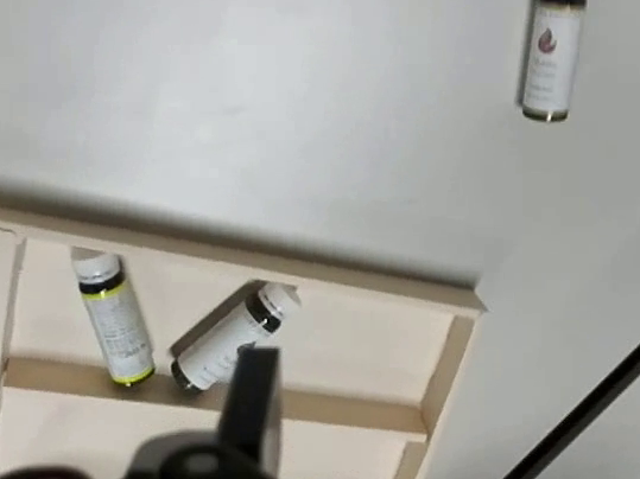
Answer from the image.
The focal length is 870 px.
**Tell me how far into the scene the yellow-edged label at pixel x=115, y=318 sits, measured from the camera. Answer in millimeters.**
Approximately 451 millimeters.

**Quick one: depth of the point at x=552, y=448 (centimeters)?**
The point at x=552, y=448 sits about 58.6 centimeters away.

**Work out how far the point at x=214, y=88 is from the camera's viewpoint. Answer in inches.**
Somewhere near 17.2 inches.

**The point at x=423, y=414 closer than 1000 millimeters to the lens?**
Yep.

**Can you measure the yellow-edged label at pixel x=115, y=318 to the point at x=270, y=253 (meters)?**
They're about 0.089 meters apart.

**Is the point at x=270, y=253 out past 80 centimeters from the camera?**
Nope.

